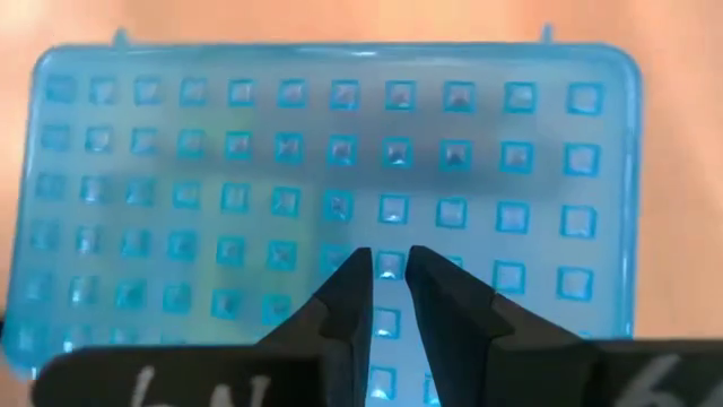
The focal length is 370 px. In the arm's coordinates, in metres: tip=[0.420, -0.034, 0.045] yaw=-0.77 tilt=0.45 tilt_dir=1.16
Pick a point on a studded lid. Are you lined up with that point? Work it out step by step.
Studded lid: at (227, 148)
Spot straight below the gripper: (397, 260)
Error right in the picture ~ -0.061 m
Error up in the picture ~ 0.040 m
Picture right, in the arm's axes = (cos(yaw), sin(yaw)) = (cos(-0.77), sin(-0.77)) = (0.718, -0.696)
Picture up, in the arm's axes = (-sin(yaw), cos(yaw)) = (0.696, 0.718)
Move = error right * picture right + error up * picture up = -0.061 * (0.718, -0.696) + 0.040 * (0.696, 0.718) = (-0.016, 0.071) m
Target = tip + move = (0.420, -0.034) + (-0.016, 0.071) = (0.404, 0.037) m
Distance to move = sqrt((-0.016)**2 + 0.071**2) = 0.073 m
Lined up (within 0.02 m)? 0.073 >= 0.02, so no
